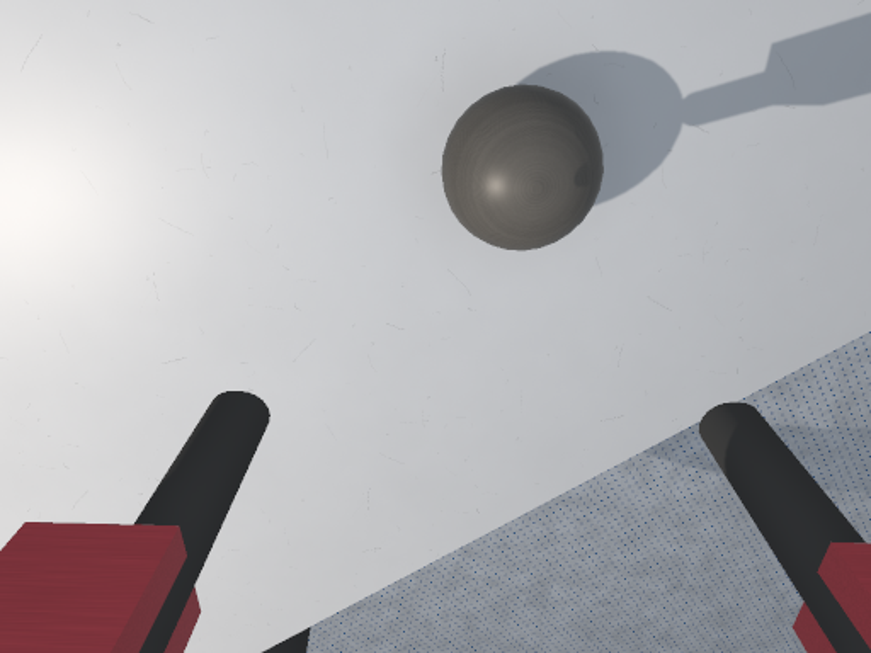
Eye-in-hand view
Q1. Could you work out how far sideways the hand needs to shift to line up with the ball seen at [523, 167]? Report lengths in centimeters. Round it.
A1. Seen from the wrist camera, the ball seen at [523, 167] is offset from the fingertips by 2cm to the right.

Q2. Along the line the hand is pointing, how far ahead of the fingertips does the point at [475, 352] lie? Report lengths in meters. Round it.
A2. The axial distance from the jaws to the point at [475, 352] is 0.17m.

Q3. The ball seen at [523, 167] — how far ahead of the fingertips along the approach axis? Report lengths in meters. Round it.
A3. Only counting the approach direction, the ball seen at [523, 167] is forward of the fingertip plane by 0.11m.

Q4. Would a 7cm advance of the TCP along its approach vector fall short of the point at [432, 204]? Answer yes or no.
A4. yes

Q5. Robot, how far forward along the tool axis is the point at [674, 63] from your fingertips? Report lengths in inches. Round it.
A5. The forward distance from the fingertips along the tool axis to the point at [674, 63] is 7in.

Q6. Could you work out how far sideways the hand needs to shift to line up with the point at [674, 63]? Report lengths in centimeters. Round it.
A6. Taken left-right from the claw, the point at [674, 63] is located 9cm to the right.

